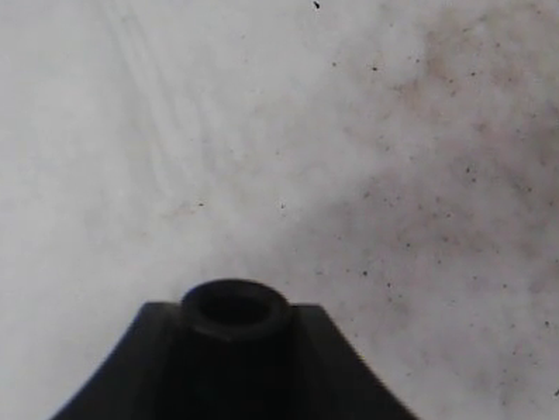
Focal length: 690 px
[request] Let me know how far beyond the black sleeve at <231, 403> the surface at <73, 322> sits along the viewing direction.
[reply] 5.7in
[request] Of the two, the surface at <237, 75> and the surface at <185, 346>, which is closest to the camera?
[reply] The surface at <185, 346>
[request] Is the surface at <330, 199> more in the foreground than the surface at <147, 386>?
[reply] No
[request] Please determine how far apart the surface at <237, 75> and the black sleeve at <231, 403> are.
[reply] 6.7in
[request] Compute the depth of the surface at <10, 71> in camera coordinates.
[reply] 10.4in
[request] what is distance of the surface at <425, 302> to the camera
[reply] 9.7in
